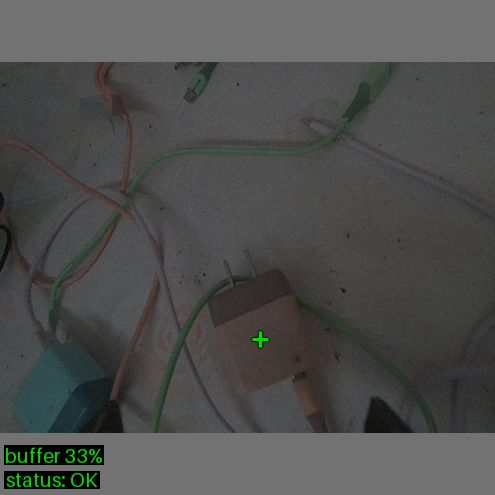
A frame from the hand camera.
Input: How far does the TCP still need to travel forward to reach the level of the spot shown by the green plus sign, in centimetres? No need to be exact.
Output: 6 cm
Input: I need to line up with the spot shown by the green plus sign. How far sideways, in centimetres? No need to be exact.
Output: 1 cm to the right
